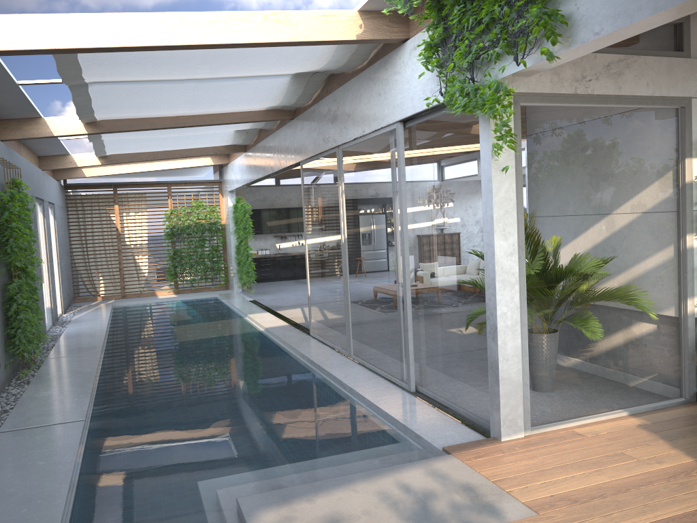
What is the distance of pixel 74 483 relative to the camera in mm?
4485

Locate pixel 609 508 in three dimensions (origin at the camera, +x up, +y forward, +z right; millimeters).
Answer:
(-1440, 3522, 1523)

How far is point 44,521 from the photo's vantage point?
12.3 feet

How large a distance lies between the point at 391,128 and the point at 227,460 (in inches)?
138

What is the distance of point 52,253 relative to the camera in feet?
42.7

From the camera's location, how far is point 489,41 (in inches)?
167

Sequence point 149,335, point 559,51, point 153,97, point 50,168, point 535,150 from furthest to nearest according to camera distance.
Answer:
1. point 50,168
2. point 149,335
3. point 153,97
4. point 535,150
5. point 559,51

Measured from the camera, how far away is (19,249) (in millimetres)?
7647

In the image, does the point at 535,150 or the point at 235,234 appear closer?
the point at 535,150

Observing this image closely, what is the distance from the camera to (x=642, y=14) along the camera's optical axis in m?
3.11

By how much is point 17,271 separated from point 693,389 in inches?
298

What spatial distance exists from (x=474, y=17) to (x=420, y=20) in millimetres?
1010

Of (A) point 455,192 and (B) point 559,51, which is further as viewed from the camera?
(A) point 455,192

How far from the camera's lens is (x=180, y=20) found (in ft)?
16.2

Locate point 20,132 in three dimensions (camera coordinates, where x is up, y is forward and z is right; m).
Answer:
(1.77, 8.29, -4.51)

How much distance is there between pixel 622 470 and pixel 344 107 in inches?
198

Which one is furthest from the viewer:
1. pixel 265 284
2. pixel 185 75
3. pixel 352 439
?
pixel 265 284

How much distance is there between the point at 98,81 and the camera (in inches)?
267

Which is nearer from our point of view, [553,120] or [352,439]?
[553,120]

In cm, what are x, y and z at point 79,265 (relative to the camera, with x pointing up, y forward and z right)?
(-12, 1601, -714)

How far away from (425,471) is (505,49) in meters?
2.94

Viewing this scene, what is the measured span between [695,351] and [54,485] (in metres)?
5.30

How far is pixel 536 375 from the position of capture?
4.79 meters
